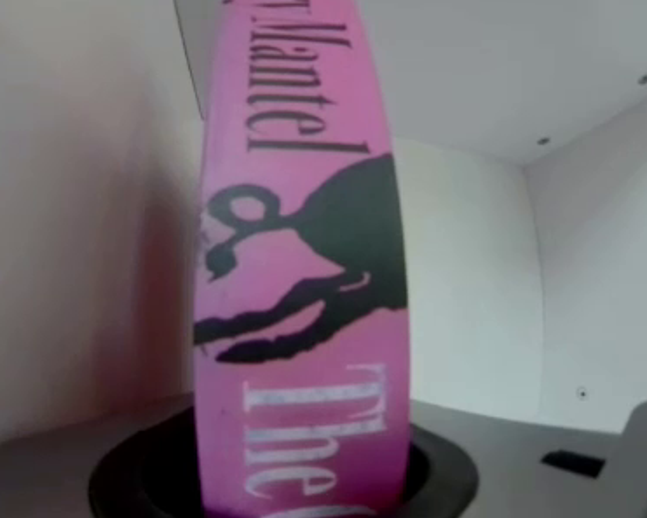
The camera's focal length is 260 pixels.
Between the spot at pixel (517, 199) and the spot at pixel (494, 391), the one that lies farther from the camera is the spot at pixel (517, 199).
Comparing how far the spot at pixel (463, 327) and the spot at pixel (143, 185) are from the camera, the nearer is the spot at pixel (143, 185).
In this image, the depth of the spot at pixel (353, 269) is roughly 0.056 m.
Of the spot at pixel (496, 307) and the spot at pixel (363, 117), the one farther from the camera is the spot at pixel (496, 307).
